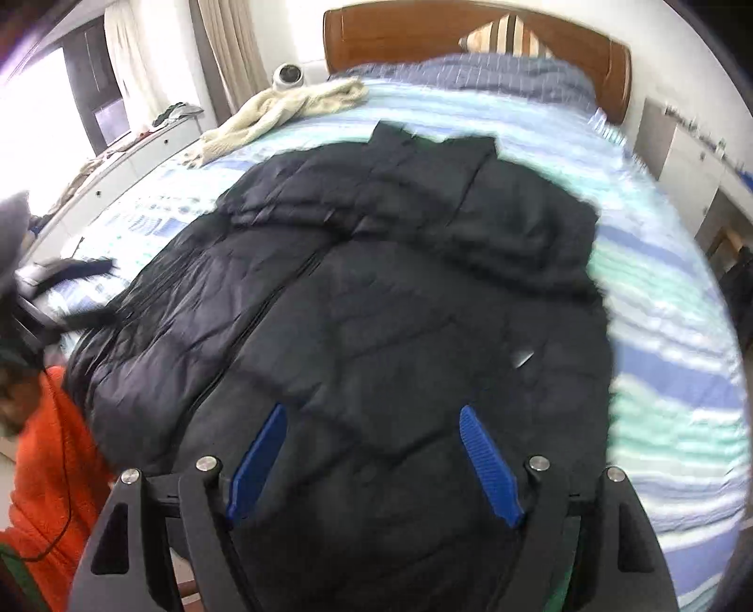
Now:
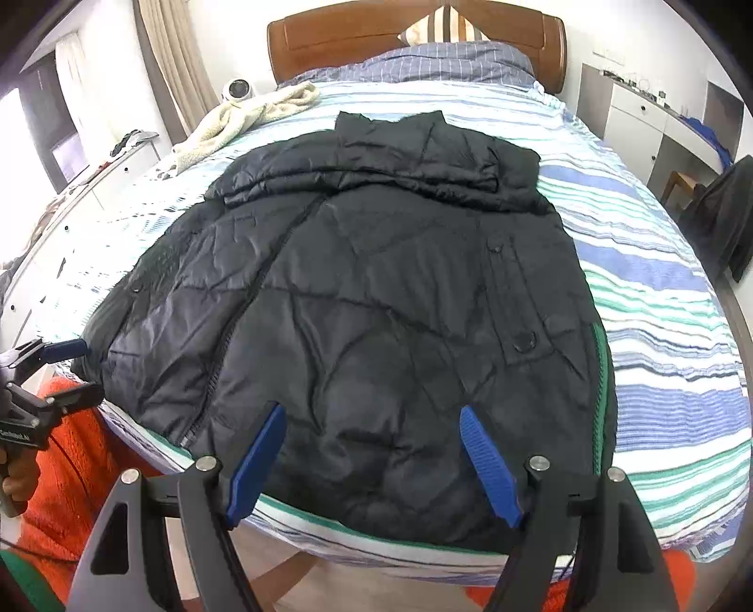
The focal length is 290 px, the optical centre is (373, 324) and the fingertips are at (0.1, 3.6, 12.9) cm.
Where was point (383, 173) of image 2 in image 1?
[407, 226]
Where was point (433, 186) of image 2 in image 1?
[463, 254]
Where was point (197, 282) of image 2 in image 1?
[177, 334]
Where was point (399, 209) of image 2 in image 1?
[416, 289]
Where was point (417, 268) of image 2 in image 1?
[415, 388]
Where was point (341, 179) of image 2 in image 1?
[356, 223]
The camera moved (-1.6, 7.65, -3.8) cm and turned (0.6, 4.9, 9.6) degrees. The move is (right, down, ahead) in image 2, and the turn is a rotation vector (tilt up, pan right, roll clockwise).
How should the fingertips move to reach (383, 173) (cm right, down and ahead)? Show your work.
In image 1: (407, 226)
Lens distortion: too large to triangulate
Estimated depth ~ 28.3 cm
Right of the camera ~ 1.1 cm
Down from the camera ~ -16.2 cm
From the fingertips = (right, down, depth) - fingertips = (1.1, -16.2, 28.3) - (0.1, 3.6, 12.9) = (1.0, -19.8, 15.4) cm
Between the fingers? no
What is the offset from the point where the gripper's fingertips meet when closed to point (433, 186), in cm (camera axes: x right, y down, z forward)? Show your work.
In image 1: (463, 254)
Lens distortion: too large to triangulate
Estimated depth ~ 27.6 cm
Right of the camera ~ 6.3 cm
Down from the camera ~ -14.5 cm
From the fingertips = (right, down, depth) - fingertips = (6.3, -14.5, 27.6) - (0.1, 3.6, 12.9) = (6.2, -18.1, 14.7) cm
Between the fingers? no
